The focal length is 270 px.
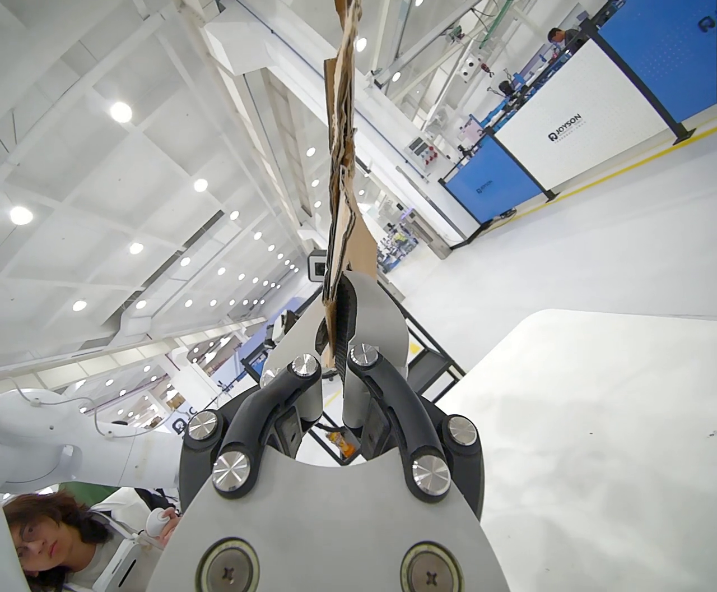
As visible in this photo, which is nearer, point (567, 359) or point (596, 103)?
point (567, 359)

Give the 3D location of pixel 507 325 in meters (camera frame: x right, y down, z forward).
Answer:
(1.199, 0.248, 1.818)

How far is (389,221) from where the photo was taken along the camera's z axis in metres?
5.357

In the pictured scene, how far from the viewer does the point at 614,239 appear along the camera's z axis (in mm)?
1583

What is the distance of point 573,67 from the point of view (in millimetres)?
2012

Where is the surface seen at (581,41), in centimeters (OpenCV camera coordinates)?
(202.1, -203.6, 185.1)

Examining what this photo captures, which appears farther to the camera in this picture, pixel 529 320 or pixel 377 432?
pixel 529 320

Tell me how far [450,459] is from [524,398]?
0.449 metres

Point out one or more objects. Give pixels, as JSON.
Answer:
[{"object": "thin cardboard", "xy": [342, 168]}]

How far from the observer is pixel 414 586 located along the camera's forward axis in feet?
0.145

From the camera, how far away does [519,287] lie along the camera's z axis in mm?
2093

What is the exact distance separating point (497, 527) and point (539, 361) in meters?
0.265

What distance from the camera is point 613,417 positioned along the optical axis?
10.89 inches

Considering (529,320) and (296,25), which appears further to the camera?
(296,25)

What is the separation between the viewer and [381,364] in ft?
0.281

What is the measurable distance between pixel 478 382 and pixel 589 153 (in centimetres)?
330.3

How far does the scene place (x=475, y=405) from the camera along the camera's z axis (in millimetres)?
481

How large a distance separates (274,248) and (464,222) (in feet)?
12.652
